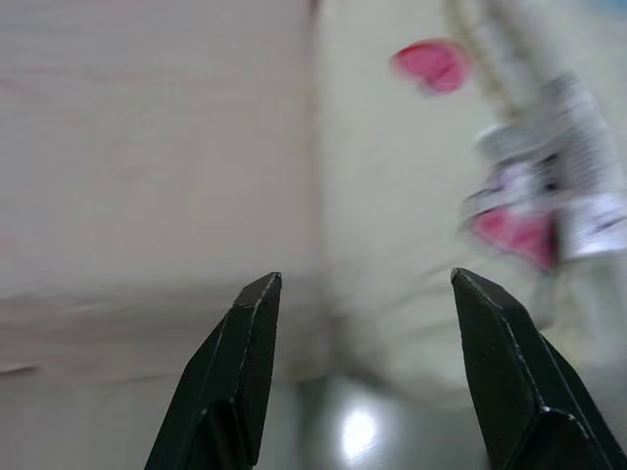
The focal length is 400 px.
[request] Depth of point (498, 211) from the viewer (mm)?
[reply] Depth: 311 millimetres.
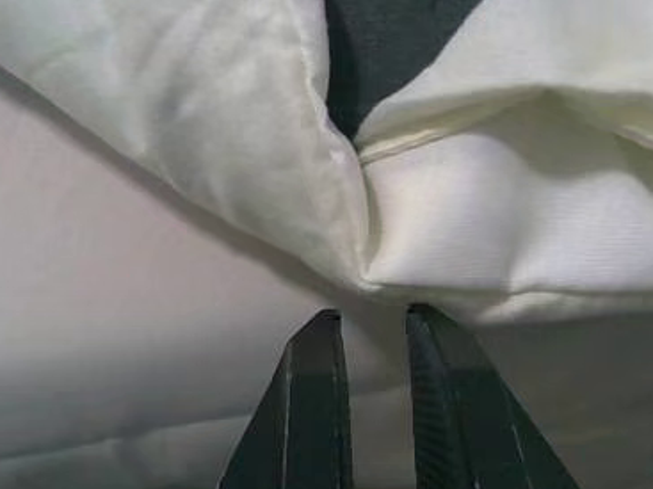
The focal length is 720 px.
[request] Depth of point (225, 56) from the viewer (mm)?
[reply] Depth: 102 millimetres.
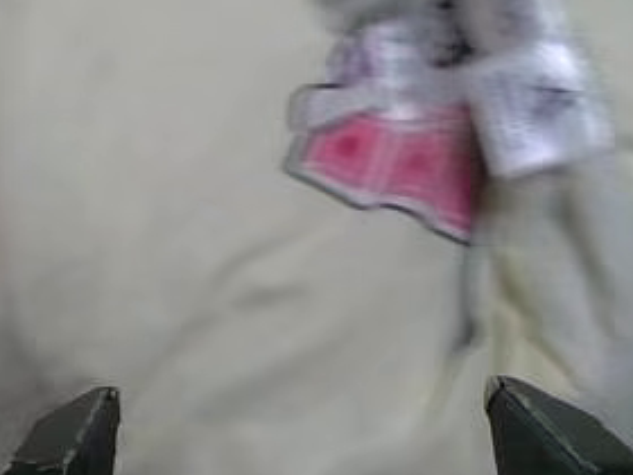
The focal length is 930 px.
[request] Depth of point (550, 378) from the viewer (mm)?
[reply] Depth: 319 millimetres.
